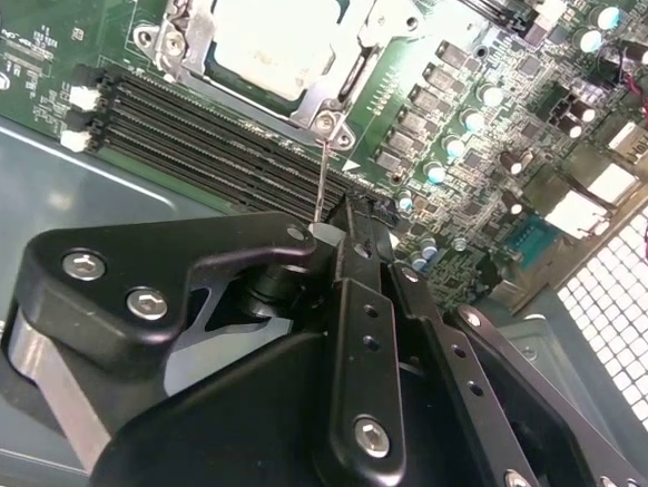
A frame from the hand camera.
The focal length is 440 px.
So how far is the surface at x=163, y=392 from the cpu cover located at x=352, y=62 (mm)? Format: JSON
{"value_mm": 153}
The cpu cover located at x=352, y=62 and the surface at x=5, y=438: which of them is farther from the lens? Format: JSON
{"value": "surface at x=5, y=438"}
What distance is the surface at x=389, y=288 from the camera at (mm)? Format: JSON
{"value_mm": 119}
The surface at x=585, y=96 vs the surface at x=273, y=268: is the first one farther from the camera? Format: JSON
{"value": true}
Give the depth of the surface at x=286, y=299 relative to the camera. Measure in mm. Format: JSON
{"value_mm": 110}
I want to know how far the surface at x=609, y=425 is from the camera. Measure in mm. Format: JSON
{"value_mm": 157}
